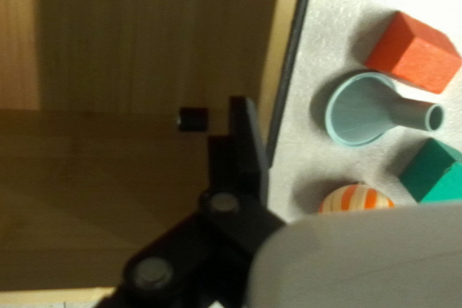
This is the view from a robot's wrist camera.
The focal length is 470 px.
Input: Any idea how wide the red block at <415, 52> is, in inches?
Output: roughly 1.9 in
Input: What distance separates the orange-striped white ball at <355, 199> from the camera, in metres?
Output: Roughly 0.313 m from the viewpoint.
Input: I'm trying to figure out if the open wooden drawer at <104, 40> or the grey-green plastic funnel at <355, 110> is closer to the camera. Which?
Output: Going with the open wooden drawer.
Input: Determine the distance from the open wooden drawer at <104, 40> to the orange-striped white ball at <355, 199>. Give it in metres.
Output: Roughly 0.192 m.
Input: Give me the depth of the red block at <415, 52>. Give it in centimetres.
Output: Close to 27.0 cm.
